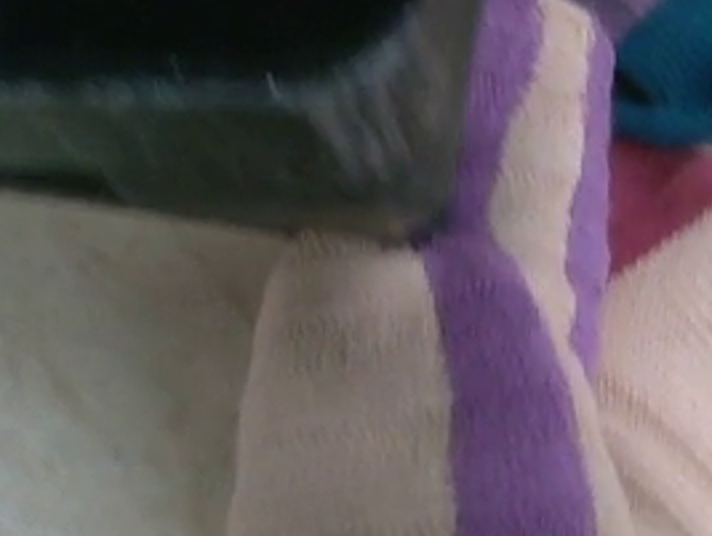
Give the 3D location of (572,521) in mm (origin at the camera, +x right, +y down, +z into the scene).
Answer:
(22, 26, 107)

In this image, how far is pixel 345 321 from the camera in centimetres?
12.3

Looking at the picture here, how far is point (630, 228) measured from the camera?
17.2cm

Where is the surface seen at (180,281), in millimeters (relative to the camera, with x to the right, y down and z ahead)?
(-25, 2, 154)

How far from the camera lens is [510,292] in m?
0.121

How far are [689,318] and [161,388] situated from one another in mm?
82

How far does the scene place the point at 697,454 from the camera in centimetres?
15.7

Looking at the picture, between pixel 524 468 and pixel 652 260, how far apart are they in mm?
69

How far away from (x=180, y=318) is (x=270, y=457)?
37 mm

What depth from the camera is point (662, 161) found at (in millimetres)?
180

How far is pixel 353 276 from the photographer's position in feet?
0.406

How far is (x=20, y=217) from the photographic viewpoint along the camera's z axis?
15.0 centimetres

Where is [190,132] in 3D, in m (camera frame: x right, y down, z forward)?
(-0.008, -0.007, 0.052)

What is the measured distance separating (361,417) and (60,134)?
6.9cm

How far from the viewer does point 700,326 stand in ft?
0.542

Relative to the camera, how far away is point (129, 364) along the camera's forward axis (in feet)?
0.480

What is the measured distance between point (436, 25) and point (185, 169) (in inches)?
0.61
